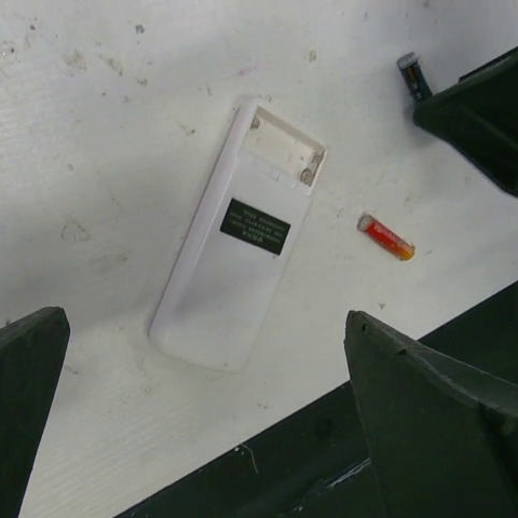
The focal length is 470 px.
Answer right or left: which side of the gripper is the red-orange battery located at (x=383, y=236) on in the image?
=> Right
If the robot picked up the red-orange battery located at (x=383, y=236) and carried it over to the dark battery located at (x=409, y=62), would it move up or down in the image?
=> Up
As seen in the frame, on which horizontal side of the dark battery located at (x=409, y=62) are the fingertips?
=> Left
